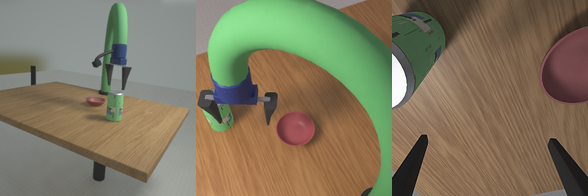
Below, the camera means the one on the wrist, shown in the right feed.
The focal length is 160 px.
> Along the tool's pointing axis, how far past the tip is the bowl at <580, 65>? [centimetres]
Something like 11.2 centimetres.
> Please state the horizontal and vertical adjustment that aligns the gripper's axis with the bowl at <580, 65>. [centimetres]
Adjust 13.3 centimetres to the right and 2.7 centimetres up.
